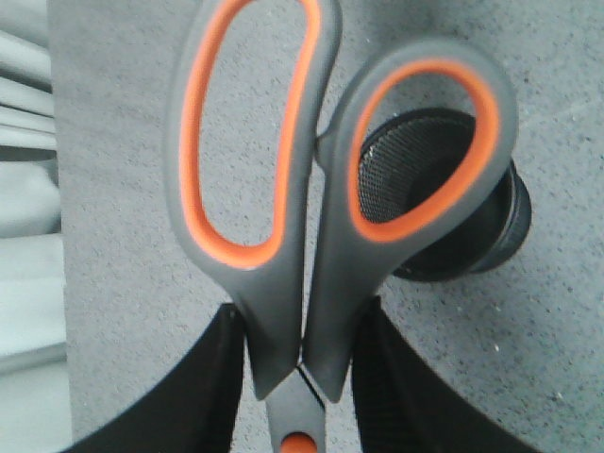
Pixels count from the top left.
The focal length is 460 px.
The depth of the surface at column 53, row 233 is 57.2 cm.
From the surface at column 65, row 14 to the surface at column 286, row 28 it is 35.9 cm.
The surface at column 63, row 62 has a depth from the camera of 60.0 cm.
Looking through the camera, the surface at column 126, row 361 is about 47.4 cm away.
